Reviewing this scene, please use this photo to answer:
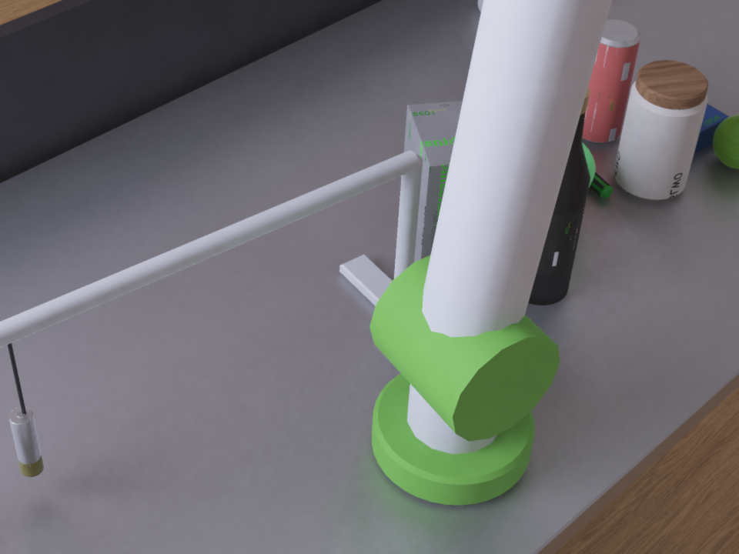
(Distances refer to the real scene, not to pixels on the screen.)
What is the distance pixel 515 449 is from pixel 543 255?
21.8cm

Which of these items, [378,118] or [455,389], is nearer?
[455,389]

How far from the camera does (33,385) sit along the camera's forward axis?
3.742 ft

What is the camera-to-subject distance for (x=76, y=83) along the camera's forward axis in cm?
135.3

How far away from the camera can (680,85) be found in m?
1.299

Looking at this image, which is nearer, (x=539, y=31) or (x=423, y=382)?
(x=539, y=31)

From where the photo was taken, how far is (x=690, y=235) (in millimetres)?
1332

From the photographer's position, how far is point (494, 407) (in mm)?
998

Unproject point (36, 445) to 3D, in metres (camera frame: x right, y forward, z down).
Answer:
(-0.263, 1.009, 0.133)

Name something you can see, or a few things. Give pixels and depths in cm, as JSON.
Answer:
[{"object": "battery", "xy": [26, 442], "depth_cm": 99.8}, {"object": "jar", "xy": [660, 129], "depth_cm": 130.5}]

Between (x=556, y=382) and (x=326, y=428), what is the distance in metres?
0.219

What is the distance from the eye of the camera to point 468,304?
3.119 ft

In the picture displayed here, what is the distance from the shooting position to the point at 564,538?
1064 millimetres

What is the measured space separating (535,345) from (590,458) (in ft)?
0.579

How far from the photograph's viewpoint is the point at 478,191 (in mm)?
892

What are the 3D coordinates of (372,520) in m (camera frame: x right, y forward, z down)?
(0.002, 1.047, 0.200)

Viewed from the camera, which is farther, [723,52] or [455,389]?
[723,52]

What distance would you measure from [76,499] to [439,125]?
0.466 m
